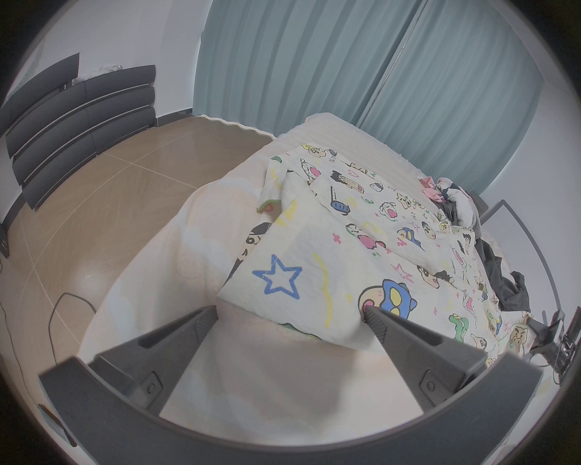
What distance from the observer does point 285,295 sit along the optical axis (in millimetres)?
86

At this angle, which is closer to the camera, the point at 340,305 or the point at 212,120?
the point at 340,305

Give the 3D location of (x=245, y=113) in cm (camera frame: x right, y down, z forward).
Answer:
(-44.6, -118.9, 130.1)

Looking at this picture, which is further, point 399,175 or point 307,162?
point 399,175

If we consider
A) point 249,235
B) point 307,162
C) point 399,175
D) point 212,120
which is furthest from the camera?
point 212,120

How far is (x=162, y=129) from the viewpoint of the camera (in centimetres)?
96.6

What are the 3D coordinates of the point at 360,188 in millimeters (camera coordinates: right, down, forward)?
(113, -71, 236)

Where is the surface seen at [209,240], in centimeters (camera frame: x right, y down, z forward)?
(-5.8, 0.6, 10.6)

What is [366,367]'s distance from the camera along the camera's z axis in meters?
0.076

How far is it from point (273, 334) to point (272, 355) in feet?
0.039

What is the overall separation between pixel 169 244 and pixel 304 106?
61.51 inches

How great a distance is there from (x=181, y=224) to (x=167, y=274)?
0.044m

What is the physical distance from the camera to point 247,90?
1.128 meters

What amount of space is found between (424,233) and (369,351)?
0.818 ft

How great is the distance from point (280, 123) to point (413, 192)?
138.6 centimetres

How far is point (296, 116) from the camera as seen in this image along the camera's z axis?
1237 mm

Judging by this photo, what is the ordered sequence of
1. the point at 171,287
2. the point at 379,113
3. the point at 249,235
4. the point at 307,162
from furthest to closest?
the point at 379,113 > the point at 307,162 > the point at 249,235 > the point at 171,287

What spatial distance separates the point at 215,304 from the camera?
0.085m

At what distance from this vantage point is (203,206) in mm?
127

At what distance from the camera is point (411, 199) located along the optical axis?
28.6cm

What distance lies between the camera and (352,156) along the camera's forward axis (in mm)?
369

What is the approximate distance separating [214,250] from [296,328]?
0.073m

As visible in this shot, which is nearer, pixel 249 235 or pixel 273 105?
pixel 249 235
